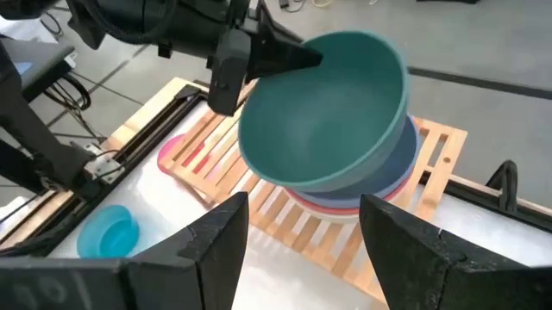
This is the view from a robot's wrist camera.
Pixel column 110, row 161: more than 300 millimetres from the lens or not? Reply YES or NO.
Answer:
YES.
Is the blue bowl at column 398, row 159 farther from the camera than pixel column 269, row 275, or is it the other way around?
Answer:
pixel column 269, row 275
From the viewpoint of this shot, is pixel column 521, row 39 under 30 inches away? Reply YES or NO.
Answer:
NO.
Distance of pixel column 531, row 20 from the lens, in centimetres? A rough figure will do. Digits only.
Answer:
198
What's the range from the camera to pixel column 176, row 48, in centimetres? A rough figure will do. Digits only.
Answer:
25
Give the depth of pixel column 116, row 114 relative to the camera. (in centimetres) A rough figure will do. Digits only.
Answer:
222
